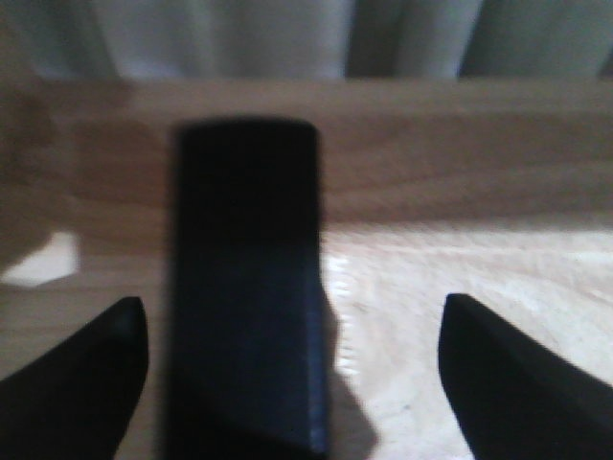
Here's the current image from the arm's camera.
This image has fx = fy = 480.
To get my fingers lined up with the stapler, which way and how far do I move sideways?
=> 1.2 cm left
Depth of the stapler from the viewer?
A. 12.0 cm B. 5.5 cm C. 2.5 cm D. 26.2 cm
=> A.
